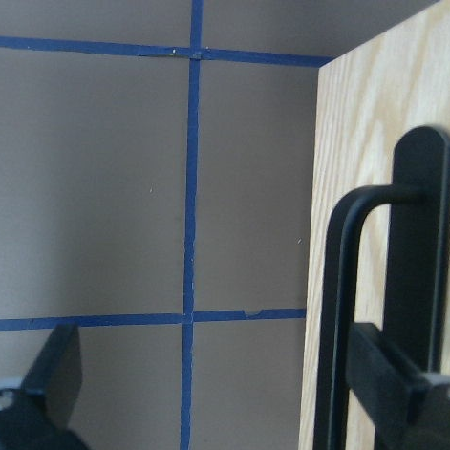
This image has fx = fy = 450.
If I'm the end effector, what's the offset to the handle at (417, 240) from my fingertips? Right 9.6 cm, up 2.2 cm, forward 5.5 cm
